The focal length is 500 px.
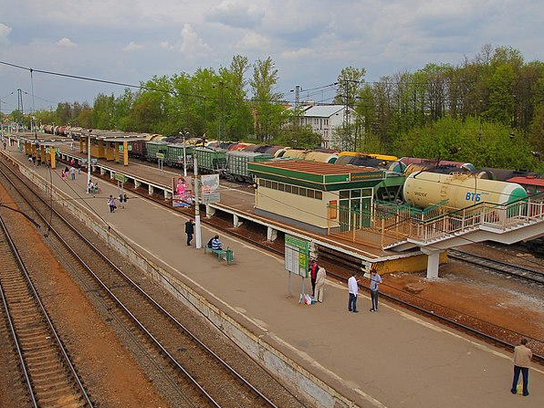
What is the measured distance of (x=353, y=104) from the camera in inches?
2468

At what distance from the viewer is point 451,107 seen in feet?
205

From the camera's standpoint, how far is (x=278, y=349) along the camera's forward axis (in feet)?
41.4

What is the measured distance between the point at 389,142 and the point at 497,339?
4968 cm

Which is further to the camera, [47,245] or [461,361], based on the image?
[47,245]

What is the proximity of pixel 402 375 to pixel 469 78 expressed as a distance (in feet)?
192

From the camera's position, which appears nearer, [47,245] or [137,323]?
[137,323]

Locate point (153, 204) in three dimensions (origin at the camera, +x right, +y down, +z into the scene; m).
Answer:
(-8.25, 0.05, 35.09)

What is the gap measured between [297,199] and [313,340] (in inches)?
419

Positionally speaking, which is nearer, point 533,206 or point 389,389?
point 389,389

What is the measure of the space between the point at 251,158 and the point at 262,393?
92.6 feet

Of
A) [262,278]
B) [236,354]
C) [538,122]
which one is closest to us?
[236,354]

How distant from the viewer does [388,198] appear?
2776cm

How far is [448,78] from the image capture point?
63.7 meters

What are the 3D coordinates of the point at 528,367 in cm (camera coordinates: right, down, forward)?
(537, 342, 1041)

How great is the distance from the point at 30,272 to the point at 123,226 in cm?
653

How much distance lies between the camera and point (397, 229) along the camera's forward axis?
66.1 ft

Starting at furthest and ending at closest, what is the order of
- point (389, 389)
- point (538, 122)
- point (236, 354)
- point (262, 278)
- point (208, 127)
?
point (208, 127) → point (538, 122) → point (262, 278) → point (236, 354) → point (389, 389)

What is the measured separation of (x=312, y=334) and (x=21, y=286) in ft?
42.0

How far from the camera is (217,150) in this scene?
4569 centimetres

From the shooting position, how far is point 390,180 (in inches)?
1086

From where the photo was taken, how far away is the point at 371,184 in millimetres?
22230

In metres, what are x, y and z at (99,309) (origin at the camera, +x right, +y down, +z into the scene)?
(-5.91, 3.63, 17.39)
